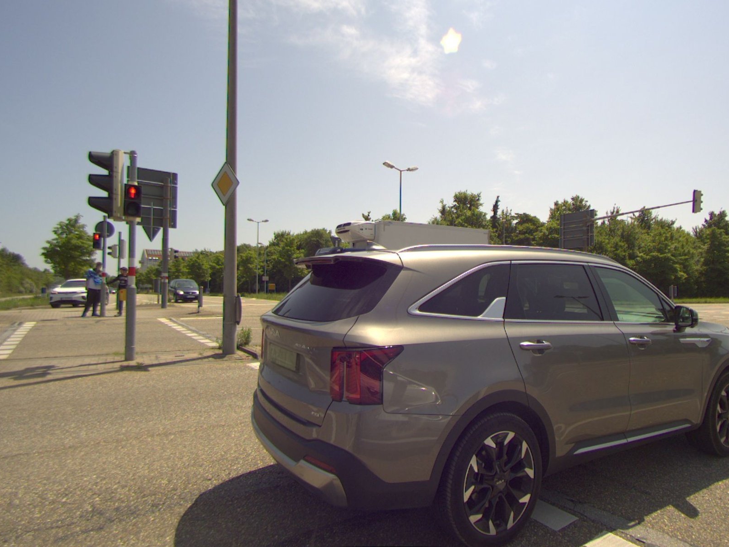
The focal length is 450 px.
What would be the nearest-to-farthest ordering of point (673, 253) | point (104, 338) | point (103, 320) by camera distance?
point (104, 338)
point (103, 320)
point (673, 253)

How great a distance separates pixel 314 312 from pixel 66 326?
515 inches

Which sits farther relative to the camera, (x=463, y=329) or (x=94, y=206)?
(x=94, y=206)

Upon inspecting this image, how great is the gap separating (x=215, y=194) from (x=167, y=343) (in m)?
3.28

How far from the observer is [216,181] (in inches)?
350

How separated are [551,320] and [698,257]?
6239 centimetres

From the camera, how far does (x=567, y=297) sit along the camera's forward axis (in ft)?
9.65

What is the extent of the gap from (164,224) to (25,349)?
605 inches

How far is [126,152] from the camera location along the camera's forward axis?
26.9 feet

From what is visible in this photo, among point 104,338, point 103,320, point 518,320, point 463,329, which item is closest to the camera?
point 463,329

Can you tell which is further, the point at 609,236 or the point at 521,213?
the point at 521,213

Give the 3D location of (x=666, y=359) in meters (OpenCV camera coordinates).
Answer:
(2.38, 0.65, 3.38)

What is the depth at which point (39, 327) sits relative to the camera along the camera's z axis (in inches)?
490

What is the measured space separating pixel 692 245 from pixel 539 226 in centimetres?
2233

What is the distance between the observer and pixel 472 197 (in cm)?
5984

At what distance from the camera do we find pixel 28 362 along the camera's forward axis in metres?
7.65

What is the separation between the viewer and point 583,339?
2.77m

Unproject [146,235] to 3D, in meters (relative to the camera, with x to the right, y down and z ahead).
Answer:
(-10.72, -1.79, 23.00)

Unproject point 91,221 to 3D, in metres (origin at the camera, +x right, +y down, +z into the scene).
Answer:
(-9.64, -1.77, 16.67)

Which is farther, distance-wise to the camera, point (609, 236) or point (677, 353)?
point (609, 236)

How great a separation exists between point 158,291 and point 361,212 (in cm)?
4478

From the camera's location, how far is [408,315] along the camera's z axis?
7.18ft

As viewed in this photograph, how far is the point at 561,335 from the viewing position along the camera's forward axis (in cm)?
275
